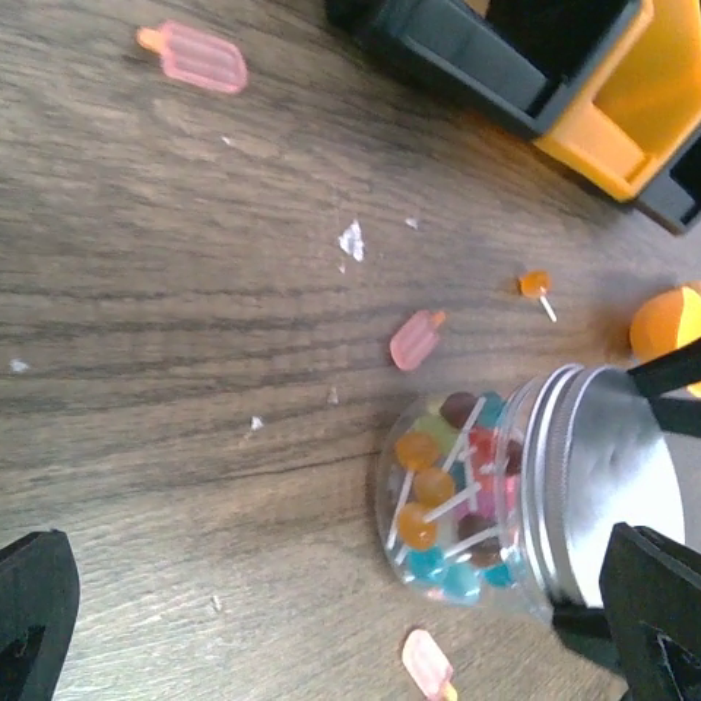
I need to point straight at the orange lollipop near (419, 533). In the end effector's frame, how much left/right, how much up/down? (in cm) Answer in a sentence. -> The gripper should go 2.7 cm to the right and 6.1 cm down.
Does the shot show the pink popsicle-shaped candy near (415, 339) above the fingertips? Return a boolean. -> True.
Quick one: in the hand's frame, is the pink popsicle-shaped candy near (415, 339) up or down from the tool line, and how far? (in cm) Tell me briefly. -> Move 2.1 cm down.
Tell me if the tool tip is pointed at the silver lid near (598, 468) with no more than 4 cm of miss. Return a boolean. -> False
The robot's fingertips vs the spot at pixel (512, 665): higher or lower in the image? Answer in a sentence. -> The robot's fingertips are higher in the image.
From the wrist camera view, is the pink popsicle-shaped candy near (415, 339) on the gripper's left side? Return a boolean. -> False
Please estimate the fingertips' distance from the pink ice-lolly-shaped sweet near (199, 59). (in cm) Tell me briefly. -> Estimated at 15.0 cm.
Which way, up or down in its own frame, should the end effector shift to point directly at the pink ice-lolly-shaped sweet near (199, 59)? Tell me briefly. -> It's up in the gripper's frame.
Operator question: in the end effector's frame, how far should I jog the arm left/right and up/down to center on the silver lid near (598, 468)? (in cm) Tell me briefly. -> You'd move 7.6 cm to the right and 2.9 cm down.
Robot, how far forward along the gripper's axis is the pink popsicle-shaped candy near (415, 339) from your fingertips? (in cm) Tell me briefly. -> Roughly 14.5 cm.
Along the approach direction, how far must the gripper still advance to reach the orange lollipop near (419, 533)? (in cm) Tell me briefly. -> About 7.4 cm along the axis.
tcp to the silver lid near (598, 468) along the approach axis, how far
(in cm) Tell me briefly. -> Approximately 6.6 cm.
